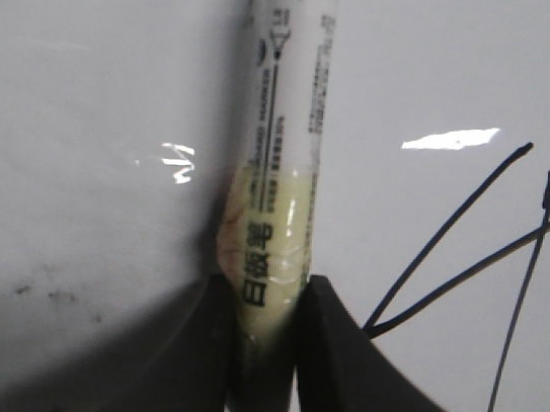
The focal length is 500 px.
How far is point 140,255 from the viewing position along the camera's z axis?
0.113 metres

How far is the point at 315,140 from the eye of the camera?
0.102 m

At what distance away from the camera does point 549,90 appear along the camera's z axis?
0.488 feet

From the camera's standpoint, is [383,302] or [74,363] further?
[383,302]

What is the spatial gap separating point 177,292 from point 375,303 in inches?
2.31

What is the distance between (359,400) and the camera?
0.233 ft

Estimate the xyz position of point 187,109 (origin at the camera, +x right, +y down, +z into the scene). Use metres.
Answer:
(-0.020, -0.022, 0.111)

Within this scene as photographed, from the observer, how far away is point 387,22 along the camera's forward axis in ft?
0.405

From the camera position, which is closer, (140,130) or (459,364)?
(140,130)

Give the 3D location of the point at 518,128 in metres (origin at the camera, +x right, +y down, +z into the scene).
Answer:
(0.072, -0.023, 0.148)

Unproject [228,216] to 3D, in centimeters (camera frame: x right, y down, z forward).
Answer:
(-1.0, 0.2, 10.8)

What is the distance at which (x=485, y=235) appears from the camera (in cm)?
15.4

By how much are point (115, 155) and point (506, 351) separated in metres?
0.140

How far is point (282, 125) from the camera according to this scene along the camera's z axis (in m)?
0.098

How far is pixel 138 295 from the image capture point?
0.115 metres

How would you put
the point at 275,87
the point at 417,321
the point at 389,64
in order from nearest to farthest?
the point at 275,87
the point at 389,64
the point at 417,321

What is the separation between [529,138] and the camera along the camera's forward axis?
151 millimetres

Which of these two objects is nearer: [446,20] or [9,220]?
[9,220]

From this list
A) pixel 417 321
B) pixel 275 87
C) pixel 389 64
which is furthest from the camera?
pixel 417 321

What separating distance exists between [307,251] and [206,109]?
0.129 feet

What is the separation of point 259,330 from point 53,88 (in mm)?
65

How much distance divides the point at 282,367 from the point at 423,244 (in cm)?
6.2

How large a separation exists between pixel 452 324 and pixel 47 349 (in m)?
0.114
